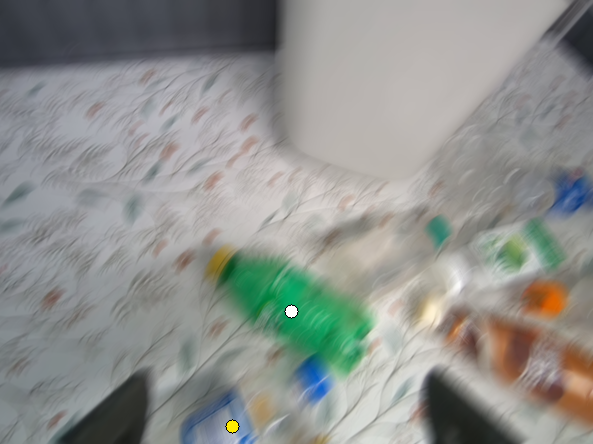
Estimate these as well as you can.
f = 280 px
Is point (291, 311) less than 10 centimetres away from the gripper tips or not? no
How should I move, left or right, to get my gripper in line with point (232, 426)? For alignment with point (232, 426), the direction of travel is left.
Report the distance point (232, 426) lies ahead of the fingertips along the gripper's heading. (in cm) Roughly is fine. Ignoring sideways offset, point (232, 426) is ahead of the fingertips along the approach axis by 6 centimetres.
